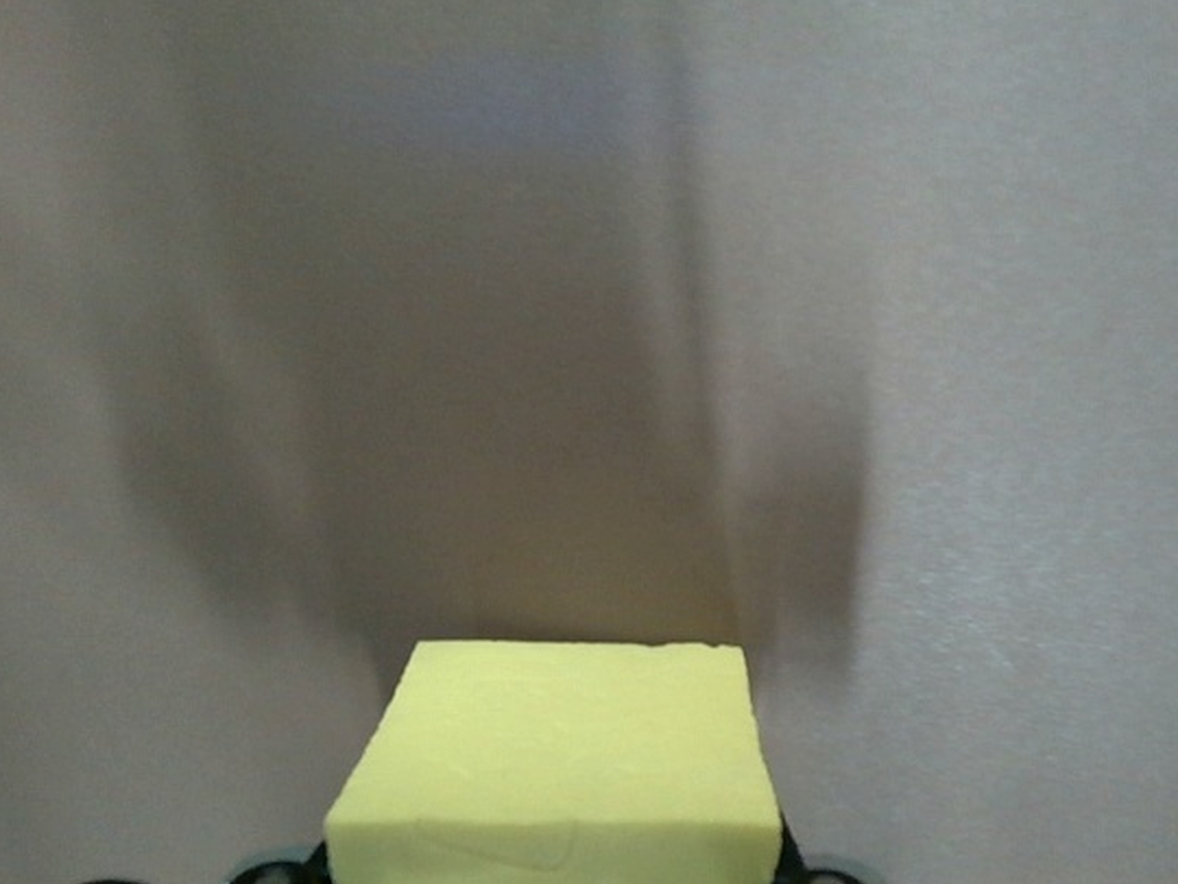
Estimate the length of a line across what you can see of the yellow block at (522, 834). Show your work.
Physical size ≈ 5.8 cm
Endpoints: (326, 834), (779, 834)
Size in the image = 779 − 326 = 453 px
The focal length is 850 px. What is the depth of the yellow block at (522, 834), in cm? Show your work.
Distance from the camera = focal length × physical size / size in the image = 850 × 5.8 / 453 = 10.9 cm
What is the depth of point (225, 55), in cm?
14.7
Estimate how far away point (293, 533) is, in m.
0.170
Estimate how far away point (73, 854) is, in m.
0.202
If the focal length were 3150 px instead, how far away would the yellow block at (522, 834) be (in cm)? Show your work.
Distance from the camera = focal length × physical size / size in the image = 3150 × 5.8 / 453 = 40.3 cm
